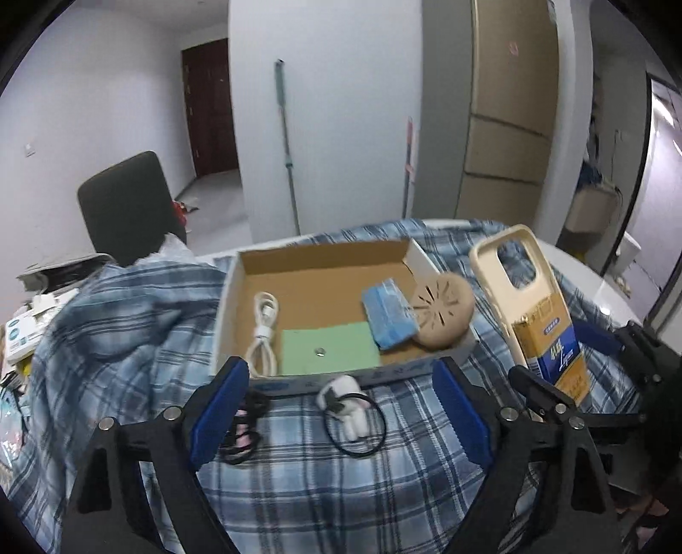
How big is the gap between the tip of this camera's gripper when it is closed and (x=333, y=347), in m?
0.129

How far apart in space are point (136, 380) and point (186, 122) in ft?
13.468

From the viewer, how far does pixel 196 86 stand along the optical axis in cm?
244.1

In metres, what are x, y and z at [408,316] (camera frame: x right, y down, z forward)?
(0.068, 0.028, 0.255)

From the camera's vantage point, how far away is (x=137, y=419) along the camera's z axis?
0.165m

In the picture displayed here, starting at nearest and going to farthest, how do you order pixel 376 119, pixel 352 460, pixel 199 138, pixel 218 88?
pixel 352 460 → pixel 376 119 → pixel 218 88 → pixel 199 138

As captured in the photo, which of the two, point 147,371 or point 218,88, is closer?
point 147,371

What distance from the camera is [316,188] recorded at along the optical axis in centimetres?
132.0

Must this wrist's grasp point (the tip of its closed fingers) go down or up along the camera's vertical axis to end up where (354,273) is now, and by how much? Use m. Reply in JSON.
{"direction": "up", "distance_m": 0.055}

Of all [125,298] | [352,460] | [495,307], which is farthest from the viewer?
[125,298]

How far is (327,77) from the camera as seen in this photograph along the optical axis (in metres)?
0.953

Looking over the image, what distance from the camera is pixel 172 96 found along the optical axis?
2183 mm

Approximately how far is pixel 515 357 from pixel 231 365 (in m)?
0.165

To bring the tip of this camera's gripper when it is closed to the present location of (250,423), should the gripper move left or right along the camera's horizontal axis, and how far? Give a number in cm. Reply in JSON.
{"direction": "left", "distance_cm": 7.6}

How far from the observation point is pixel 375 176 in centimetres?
133.3

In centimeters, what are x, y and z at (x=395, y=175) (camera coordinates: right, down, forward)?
(30.6, -62.6, 134.8)

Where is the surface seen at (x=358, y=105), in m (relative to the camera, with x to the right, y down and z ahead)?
(0.086, -0.903, 1.071)

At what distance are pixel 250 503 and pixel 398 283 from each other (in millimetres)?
304

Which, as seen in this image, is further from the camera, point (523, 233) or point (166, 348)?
point (166, 348)

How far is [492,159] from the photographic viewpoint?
85.2 cm

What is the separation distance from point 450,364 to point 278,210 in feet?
4.571

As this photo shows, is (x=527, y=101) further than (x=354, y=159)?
No

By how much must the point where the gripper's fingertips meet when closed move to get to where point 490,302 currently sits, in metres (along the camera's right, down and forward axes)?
(0.098, -0.025, 0.021)

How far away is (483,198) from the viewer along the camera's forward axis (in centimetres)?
97.0

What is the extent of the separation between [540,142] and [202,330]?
1.391 metres

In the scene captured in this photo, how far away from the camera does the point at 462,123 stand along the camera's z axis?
2.689 feet

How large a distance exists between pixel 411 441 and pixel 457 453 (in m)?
0.043
